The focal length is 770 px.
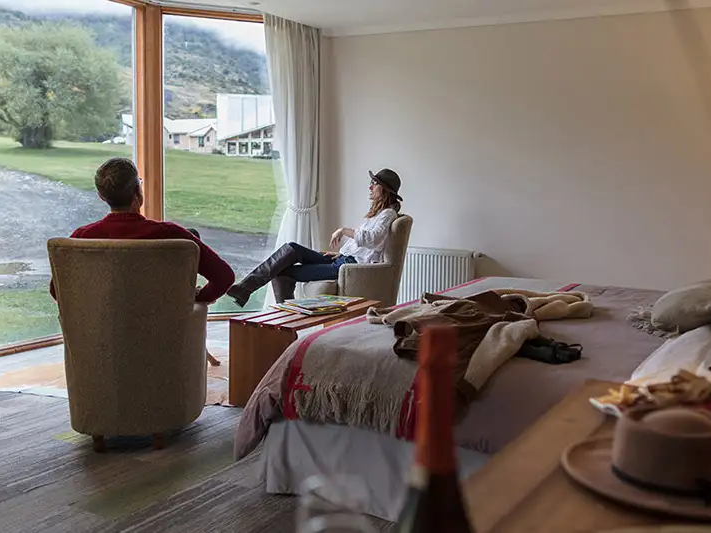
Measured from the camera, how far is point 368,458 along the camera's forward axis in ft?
8.10

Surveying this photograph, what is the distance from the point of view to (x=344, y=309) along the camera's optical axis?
3847 millimetres

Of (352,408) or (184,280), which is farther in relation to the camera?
(184,280)

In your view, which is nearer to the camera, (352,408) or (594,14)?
(352,408)

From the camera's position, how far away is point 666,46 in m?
4.72

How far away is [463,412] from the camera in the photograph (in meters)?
2.17

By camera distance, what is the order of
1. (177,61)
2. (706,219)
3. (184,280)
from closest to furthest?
(184,280) < (706,219) < (177,61)

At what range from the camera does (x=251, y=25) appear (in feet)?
19.1

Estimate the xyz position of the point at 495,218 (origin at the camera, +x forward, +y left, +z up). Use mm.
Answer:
(5431, -992, 340)

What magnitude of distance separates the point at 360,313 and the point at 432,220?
199cm

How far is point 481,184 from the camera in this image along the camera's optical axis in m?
5.46

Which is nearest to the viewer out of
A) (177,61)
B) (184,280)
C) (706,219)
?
(184,280)

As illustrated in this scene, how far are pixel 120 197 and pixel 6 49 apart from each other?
7.11 ft

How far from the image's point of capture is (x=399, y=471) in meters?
2.38

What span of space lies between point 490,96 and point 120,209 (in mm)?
3061

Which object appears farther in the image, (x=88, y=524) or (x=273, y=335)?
(x=273, y=335)

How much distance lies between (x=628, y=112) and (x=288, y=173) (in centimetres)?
249

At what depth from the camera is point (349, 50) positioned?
19.5ft

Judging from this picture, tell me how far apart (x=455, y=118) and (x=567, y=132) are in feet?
2.71

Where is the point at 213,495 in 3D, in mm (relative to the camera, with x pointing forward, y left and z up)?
(2691, 495, -799)

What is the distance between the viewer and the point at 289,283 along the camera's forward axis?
4917mm

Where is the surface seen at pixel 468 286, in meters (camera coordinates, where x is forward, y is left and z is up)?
(3.71, -0.55, -0.10)

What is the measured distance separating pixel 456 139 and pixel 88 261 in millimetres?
3242
